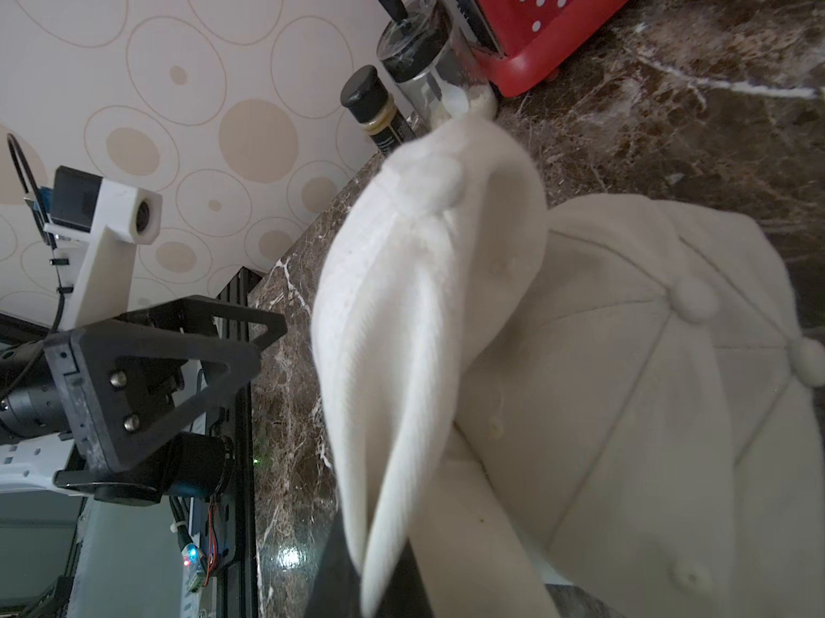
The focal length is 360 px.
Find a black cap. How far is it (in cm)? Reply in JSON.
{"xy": [363, 97], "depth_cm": 32.0}
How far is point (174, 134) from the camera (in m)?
0.46
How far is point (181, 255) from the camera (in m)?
0.58
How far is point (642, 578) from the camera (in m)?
0.11
